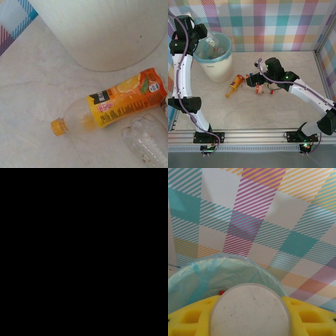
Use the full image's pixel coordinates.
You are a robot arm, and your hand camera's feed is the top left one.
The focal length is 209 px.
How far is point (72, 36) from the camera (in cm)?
36.2
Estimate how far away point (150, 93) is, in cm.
32.1
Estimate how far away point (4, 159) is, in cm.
45.2
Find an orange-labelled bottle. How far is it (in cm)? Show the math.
Position in the image: (120, 105)
Opposite edges: (53, 130), (163, 82)
Apparent size = sqrt((163 - 53)^2 + (130 - 82)^2) = 120 px
Actual size ≈ 19.9 cm
Depth = focal length * actual size / apparent size = 209 * 19.9 / 120 = 34.7 cm
